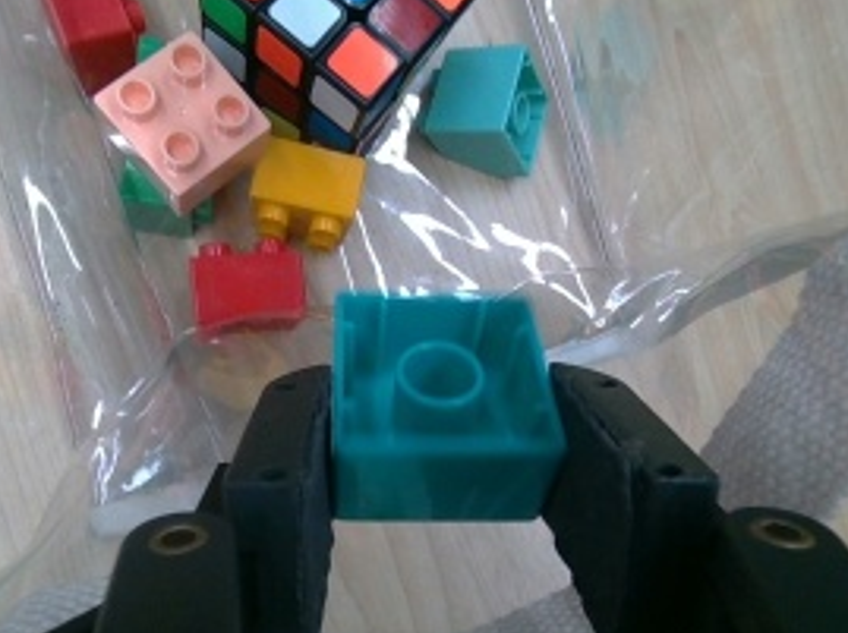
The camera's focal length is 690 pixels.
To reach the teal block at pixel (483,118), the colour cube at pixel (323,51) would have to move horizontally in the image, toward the right.
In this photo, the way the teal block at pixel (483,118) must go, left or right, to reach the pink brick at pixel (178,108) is left.
